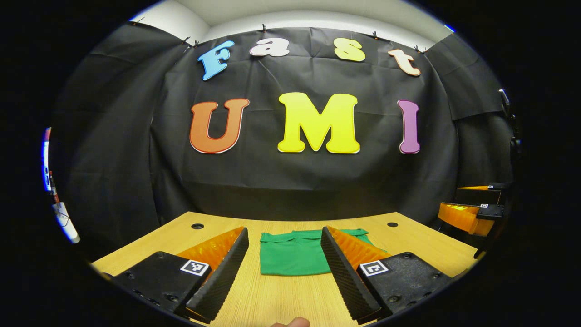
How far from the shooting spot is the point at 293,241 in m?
0.436

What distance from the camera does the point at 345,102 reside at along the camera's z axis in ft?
1.953

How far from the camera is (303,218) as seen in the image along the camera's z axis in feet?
2.005

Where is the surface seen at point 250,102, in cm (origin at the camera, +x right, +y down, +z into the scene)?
(-18.0, -33.1, 61.3)

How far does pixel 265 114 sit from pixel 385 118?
1.927 ft

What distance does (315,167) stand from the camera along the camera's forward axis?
1.975 feet

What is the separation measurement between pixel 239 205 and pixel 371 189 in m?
0.621

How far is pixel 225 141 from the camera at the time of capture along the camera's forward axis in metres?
0.598

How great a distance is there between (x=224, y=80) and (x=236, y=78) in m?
0.071

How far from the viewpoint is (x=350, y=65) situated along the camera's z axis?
1.901 ft

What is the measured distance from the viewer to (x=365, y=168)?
0.594 metres

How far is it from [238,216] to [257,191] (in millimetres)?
173

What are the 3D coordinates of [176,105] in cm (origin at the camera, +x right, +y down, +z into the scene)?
(-60.9, -36.8, 55.1)

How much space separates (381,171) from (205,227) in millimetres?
850

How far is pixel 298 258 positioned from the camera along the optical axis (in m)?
0.334

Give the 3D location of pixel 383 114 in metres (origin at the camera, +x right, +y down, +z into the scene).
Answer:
(0.471, -0.284, 0.577)

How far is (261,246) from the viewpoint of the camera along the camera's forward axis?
1.300 ft

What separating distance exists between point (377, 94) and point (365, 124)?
23.6cm
